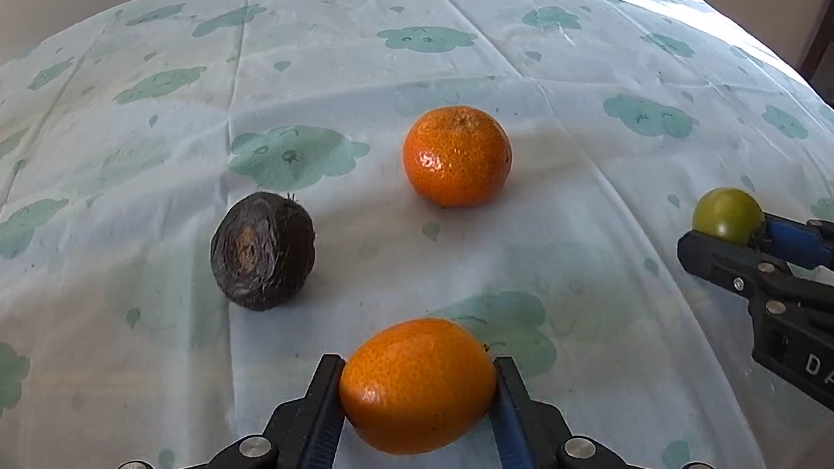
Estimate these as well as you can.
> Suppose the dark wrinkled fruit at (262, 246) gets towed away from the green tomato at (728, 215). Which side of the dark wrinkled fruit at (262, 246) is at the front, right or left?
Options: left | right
left
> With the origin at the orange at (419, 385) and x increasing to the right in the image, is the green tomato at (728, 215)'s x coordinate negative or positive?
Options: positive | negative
positive
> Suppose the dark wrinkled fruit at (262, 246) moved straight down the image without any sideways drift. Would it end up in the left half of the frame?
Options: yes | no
yes
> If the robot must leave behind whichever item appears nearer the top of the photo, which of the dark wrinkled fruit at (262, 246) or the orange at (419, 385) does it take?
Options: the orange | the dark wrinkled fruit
the orange
